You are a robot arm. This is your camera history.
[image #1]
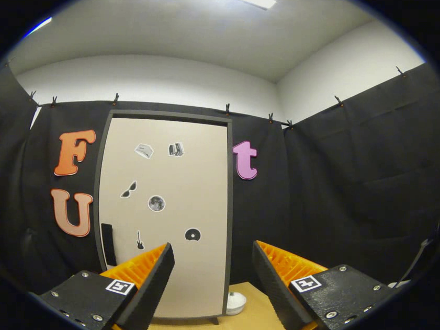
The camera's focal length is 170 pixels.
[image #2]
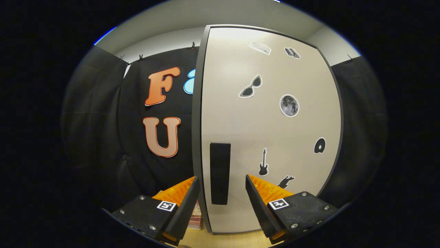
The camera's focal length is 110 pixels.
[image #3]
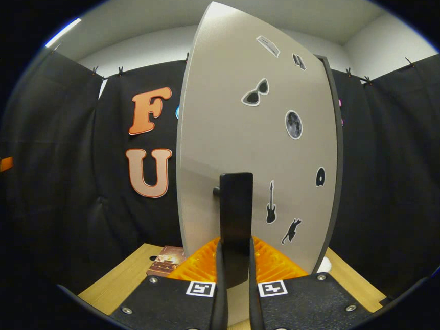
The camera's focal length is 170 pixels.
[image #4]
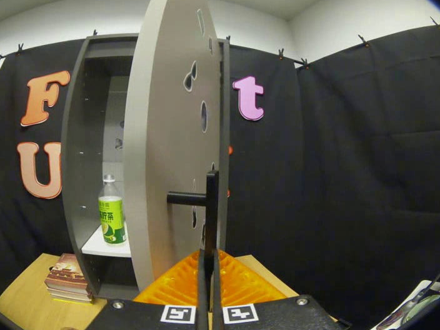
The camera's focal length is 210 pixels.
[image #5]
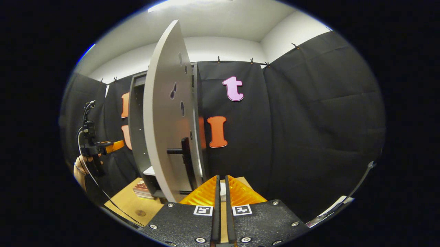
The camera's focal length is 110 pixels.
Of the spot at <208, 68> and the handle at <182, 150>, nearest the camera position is the handle at <182, 150>.
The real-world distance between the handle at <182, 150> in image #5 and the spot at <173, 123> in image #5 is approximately 6.8 centimeters.
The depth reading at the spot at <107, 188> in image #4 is 27.6 centimeters.
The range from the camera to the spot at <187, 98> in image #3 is 11.2 centimeters.
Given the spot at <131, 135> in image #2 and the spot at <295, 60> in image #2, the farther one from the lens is the spot at <131, 135> in image #2.
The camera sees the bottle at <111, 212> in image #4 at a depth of 26.8 centimeters.
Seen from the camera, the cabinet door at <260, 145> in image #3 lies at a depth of 14.7 centimeters.
